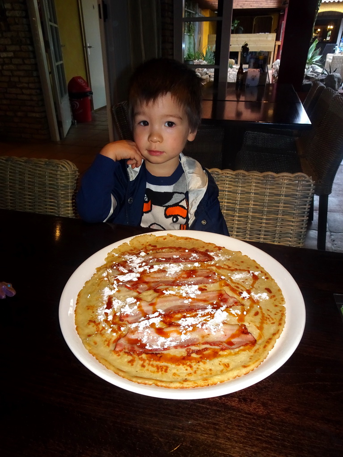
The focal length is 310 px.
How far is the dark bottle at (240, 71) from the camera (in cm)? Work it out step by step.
Edge pixels: (241, 59), (239, 86)
Physical size ≈ 32.6 cm
Size in the image = √((241 − 239)² + (86 − 59)²) = 27 px
Distance from the camera = focal length × physical size ÷ size in the image = 310 × 32.6 ÷ 27 = 374.3 cm
